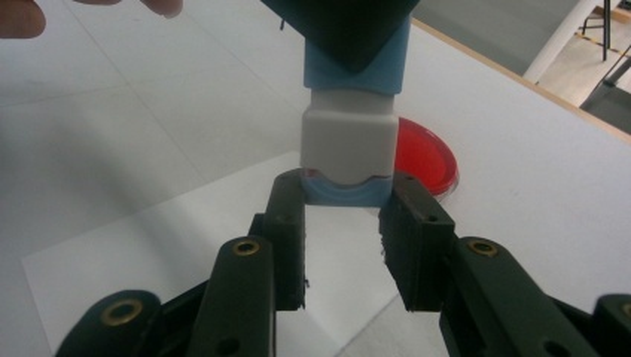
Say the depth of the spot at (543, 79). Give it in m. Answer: Somewhere near 2.123 m.
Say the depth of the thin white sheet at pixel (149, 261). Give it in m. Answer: Somewhere near 0.140 m.
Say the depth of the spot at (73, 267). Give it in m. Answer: Somewhere near 0.132 m.
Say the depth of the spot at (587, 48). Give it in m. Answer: Somewhere near 2.949 m.
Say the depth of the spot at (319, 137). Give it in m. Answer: Somewhere near 0.075 m.
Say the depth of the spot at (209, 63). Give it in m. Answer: Somewhere near 0.262 m.
